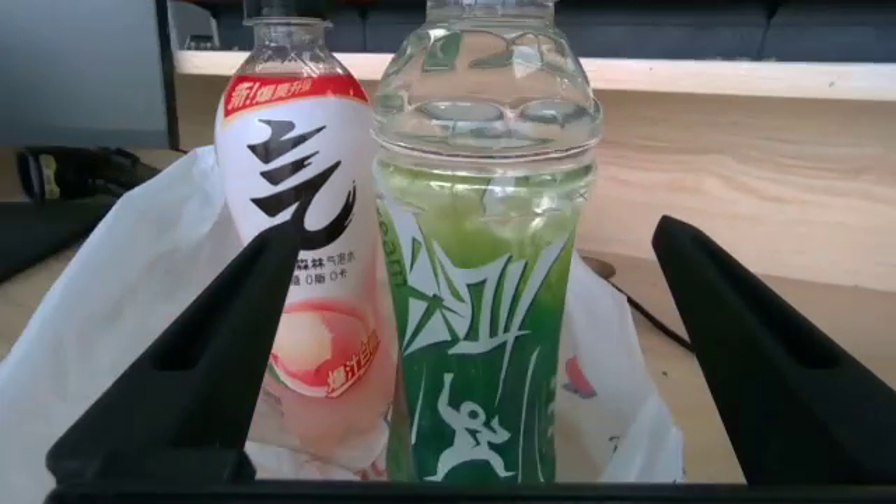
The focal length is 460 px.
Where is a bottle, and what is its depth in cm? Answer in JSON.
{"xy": [486, 109], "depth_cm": 11.0}
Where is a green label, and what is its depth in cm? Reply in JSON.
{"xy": [478, 277], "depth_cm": 12.4}
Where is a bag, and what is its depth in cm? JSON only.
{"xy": [163, 244], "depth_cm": 22.8}
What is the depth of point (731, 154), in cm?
38.6
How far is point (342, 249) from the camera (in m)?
0.185
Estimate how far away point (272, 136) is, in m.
0.158
